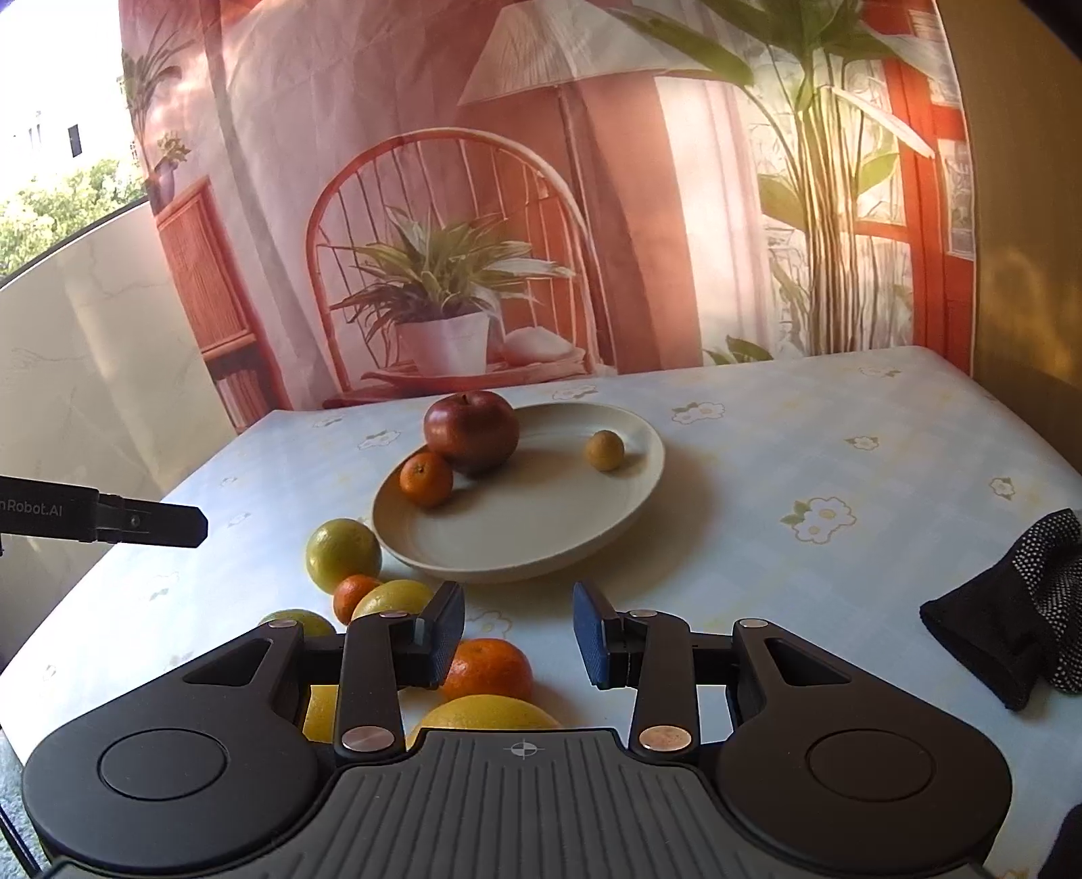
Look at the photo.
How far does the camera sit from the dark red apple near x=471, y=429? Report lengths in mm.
It's 358 mm away.

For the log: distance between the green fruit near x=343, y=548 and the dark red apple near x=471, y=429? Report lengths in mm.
Roughly 127 mm in a straight line.

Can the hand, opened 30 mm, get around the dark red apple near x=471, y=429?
no

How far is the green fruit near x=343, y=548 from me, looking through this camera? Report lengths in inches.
It's roughly 11.2 in from the lens.

